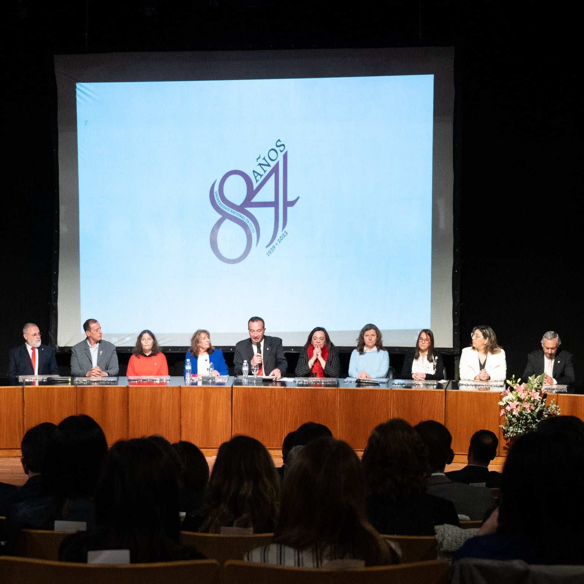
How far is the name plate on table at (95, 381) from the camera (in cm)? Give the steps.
Opposite edges: (72, 381), (117, 381)
Real size ≈ 38.0 cm
Size in the image = 117 − 72 = 45 px
Focal length ≈ 920 px
Distance = focal length × real size ÷ size in the image = 920 × 38.0 ÷ 45 = 776.9 cm
